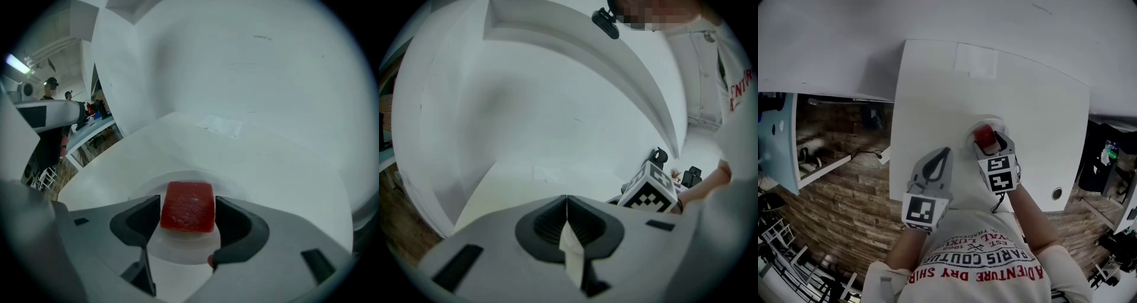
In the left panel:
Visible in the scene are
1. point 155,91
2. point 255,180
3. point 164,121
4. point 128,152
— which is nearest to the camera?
point 255,180

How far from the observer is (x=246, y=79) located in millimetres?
186

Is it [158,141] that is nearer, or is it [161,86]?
[158,141]

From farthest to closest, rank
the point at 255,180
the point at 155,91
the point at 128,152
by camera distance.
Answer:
1. the point at 155,91
2. the point at 128,152
3. the point at 255,180

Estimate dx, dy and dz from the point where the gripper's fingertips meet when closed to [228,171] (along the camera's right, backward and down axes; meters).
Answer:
(0.086, -0.062, -0.012)

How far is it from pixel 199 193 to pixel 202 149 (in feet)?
0.47

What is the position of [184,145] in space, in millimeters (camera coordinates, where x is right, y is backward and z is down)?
(-12, -235, -13)

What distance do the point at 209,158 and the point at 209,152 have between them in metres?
0.02

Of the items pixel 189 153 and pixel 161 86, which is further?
pixel 161 86

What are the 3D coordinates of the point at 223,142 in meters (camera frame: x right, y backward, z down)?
(0.091, -0.230, -0.023)

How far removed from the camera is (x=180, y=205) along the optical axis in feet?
0.27

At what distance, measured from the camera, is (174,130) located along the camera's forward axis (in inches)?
11.45

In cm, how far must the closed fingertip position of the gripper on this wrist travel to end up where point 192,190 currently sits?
2.1

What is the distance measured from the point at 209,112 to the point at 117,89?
19.69 inches

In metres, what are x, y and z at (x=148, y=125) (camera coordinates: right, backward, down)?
(-0.166, -0.336, -0.102)

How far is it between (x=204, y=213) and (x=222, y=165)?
0.396ft

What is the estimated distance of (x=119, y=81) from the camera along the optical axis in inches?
12.97

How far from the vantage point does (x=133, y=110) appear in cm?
47.1

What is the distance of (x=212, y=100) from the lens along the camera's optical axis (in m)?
0.29

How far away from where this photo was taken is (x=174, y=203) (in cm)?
8.4

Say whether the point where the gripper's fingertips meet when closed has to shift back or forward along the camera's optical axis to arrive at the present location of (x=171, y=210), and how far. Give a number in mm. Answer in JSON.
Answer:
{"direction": "back", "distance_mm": 26}

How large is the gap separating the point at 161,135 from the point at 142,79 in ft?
1.43

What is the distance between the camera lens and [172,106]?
41.4cm

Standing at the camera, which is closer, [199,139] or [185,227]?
[185,227]

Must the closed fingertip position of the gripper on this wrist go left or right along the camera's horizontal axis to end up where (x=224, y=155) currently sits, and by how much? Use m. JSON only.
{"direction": "right", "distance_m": 0.088}

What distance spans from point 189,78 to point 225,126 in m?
0.23

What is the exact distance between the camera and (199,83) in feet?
0.90
